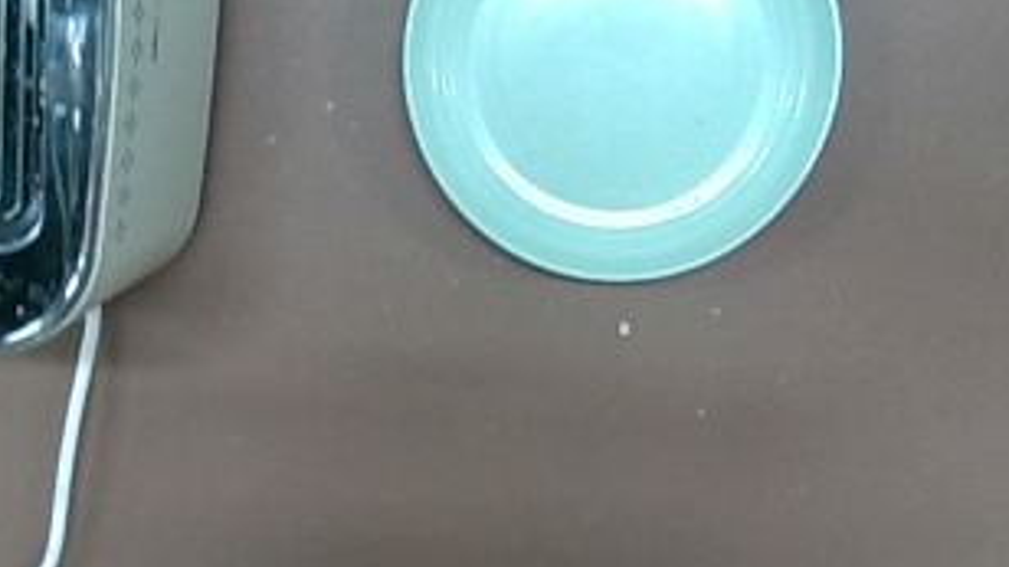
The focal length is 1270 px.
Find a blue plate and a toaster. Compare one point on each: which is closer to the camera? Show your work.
Blue plate: pixel (627, 21), depth: about 58.2 cm
Toaster: pixel (8, 178), depth: about 43.0 cm
Compare the depths: 43.0 < 58.2
Closer: toaster
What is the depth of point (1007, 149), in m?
0.603
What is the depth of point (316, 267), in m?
0.617
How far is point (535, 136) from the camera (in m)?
0.594
